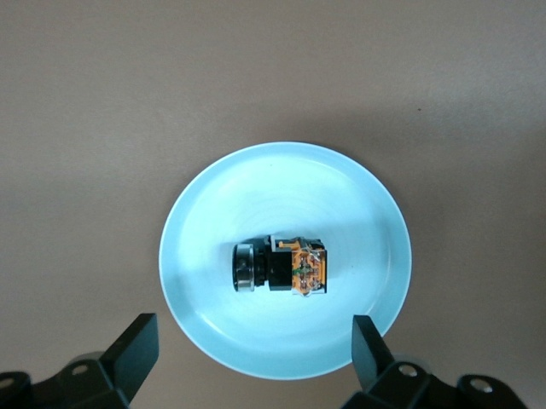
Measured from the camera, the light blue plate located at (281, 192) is 24.6 cm away.
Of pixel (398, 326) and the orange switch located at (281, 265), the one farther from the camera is pixel (398, 326).
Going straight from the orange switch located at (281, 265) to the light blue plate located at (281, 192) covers 5.4 cm.
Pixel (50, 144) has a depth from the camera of 24.6 cm.
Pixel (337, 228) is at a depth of 25.2 cm.
